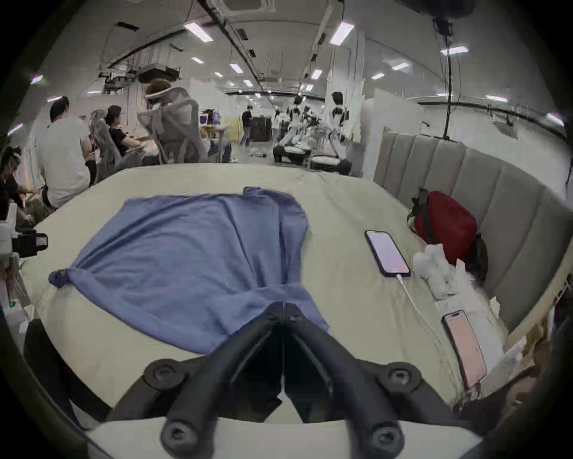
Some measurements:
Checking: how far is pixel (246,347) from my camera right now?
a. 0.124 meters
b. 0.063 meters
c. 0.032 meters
b
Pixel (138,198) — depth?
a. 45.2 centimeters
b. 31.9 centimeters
a
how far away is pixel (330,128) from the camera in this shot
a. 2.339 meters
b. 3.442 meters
a
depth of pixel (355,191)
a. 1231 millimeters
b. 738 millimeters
b
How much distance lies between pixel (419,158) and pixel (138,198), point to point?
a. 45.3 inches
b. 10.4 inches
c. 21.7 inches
a
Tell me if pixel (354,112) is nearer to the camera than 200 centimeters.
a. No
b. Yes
a
